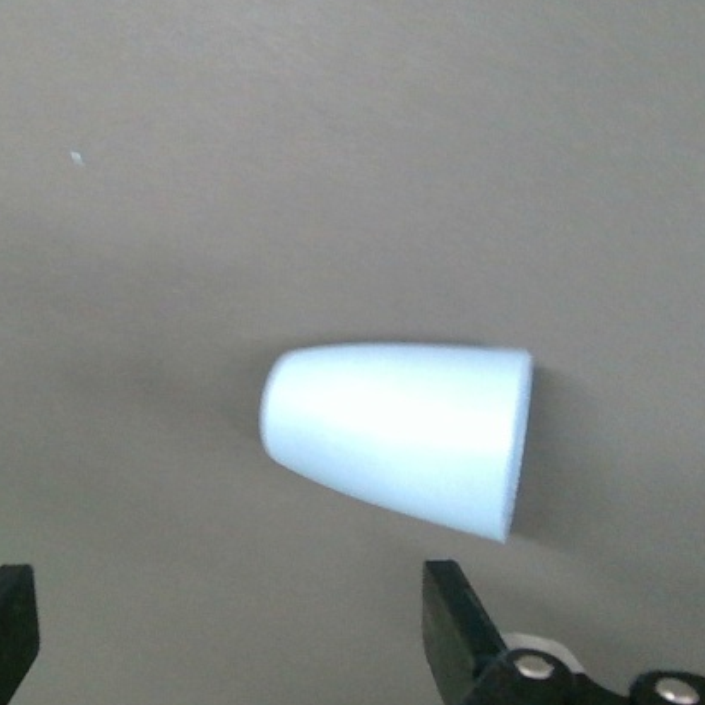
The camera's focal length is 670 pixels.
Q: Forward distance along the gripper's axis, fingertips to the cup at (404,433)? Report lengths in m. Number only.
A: 0.114
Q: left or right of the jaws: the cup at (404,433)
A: right
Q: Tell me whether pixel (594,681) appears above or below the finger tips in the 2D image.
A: below
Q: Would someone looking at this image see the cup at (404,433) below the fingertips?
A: no
